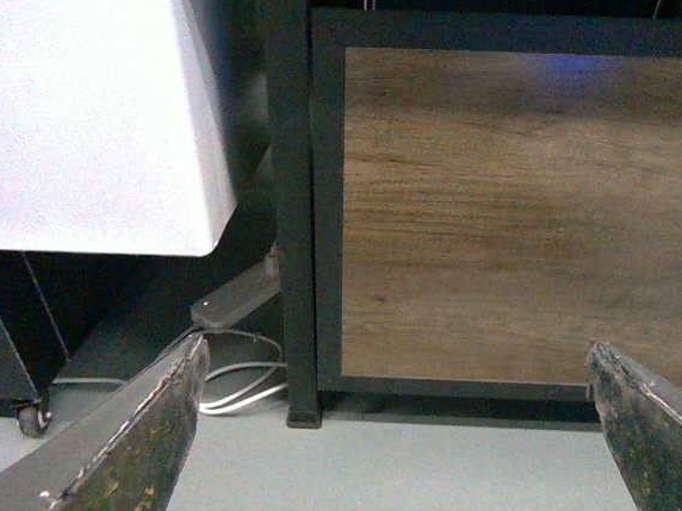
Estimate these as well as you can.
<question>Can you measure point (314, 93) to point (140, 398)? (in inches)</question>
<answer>~14.8 inches</answer>
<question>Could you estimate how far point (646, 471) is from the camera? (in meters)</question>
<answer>Maybe 0.081 meters.</answer>
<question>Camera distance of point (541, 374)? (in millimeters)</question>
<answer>It's 581 millimeters away.</answer>
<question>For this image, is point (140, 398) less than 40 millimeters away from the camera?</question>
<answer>no</answer>
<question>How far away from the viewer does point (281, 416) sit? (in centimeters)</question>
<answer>About 71.3 centimeters from the camera.</answer>
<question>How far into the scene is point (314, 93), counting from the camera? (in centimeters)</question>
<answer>I'd estimate 41.6 centimeters.</answer>
